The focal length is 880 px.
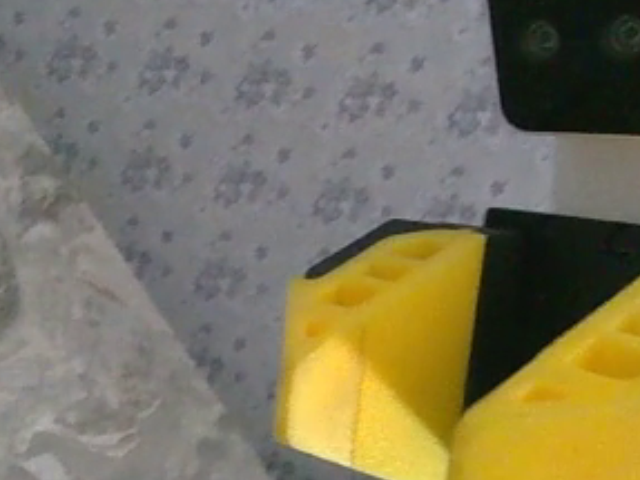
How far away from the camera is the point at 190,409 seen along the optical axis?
673 millimetres

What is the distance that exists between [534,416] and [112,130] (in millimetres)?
681

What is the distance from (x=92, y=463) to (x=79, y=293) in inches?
5.50

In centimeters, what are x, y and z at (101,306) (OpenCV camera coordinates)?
(-16.4, 5.0, 64.2)

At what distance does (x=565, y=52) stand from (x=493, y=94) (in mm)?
512

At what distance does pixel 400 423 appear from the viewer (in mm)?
172

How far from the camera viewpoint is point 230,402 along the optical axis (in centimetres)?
79.2

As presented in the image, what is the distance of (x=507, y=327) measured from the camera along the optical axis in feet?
0.657

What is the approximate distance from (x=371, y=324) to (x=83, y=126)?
2.140 feet

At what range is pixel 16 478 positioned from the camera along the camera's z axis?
0.473 m

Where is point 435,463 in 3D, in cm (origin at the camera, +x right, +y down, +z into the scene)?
(2.4, 4.7, 18.4)

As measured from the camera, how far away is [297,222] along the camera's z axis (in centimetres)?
74.5

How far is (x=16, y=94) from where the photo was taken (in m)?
0.768

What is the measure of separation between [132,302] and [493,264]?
526 millimetres

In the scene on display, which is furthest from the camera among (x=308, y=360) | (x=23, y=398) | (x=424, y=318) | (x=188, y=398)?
(x=188, y=398)

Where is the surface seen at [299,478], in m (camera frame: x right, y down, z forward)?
(-0.019, 0.218, 0.794)

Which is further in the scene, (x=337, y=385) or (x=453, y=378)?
(x=453, y=378)

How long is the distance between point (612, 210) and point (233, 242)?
57.5cm

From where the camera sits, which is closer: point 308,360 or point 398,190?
point 308,360

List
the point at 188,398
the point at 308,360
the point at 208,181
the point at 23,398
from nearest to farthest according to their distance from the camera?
the point at 308,360 → the point at 23,398 → the point at 188,398 → the point at 208,181

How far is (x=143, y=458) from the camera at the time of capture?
0.585m

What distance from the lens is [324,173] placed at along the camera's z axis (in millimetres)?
731

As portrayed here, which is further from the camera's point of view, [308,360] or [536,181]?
[536,181]
